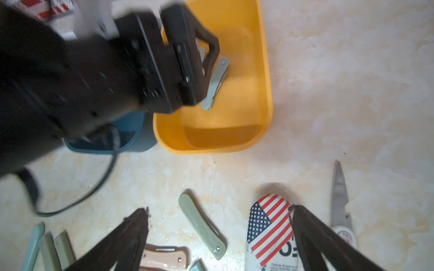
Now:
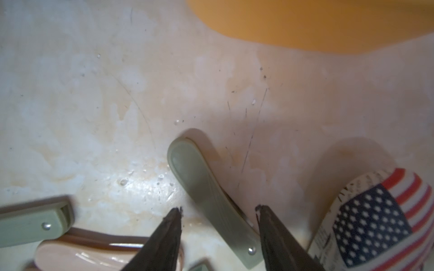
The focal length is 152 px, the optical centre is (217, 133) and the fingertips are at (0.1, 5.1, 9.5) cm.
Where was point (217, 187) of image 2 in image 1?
[198, 215]
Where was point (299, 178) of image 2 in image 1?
[238, 206]
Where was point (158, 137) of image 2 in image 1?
[176, 194]
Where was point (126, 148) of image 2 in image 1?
[164, 200]
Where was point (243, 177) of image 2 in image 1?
[212, 209]
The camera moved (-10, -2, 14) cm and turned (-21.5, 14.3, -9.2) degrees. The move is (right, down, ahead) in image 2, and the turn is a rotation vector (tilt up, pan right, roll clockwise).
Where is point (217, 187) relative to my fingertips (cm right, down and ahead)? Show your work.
Match in image 1: (198, 215)
Lens distortion: small
With the camera's turn undone = (198, 215) rotated by (21.5, -14.3, 9.2) degrees = (154, 148)
Parallax in x = 154 − 217 = -63 px
Pixels from centre = 154 − 217 = -63 px
Depth = (focal length × move right − pixels from centre × move ahead) / parallax = (152 × (-10) − (-63) × 14) / (-63) = (-1520 − (-882)) / (-63) = -638 / (-63) = 10.1 cm
Right of the camera ≈ 0.0 cm
Down from the camera ≈ 3.3 cm
Offset = (right, down, depth) − fingertips = (0.0, 3.3, 10.1) − (0.1, 5.1, 9.5) = (-0.1, -1.8, 0.6) cm
Between the fingers? maybe
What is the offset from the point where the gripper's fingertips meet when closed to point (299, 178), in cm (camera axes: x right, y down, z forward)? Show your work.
Match in image 1: (238, 206)
Lens distortion: small
With the camera's turn undone = (238, 206) rotated by (21.5, -14.3, 9.2) degrees = (193, 143)
Parallax in x = 193 − 299 = -106 px
Pixels from centre = 193 − 217 = -24 px
Depth = (focal length × move right − pixels from centre × move ahead) / parallax = (152 × (-10) − (-24) × 14) / (-106) = (-1520 − (-336)) / (-106) = -1184 / (-106) = 11.2 cm
Right of the camera ≈ 6.1 cm
Down from the camera ≈ 3.0 cm
Offset = (right, down, depth) − fingertips = (6.1, 3.0, 11.2) − (0.1, 5.1, 9.5) = (6.0, -2.1, 1.7) cm
Between the fingers? no
